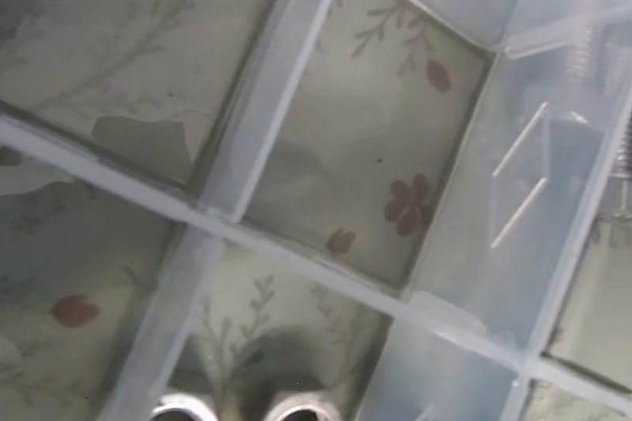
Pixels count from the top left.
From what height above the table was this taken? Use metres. It's 0.140 metres up.
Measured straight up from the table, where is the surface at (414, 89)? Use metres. Its height is 0.000 metres.
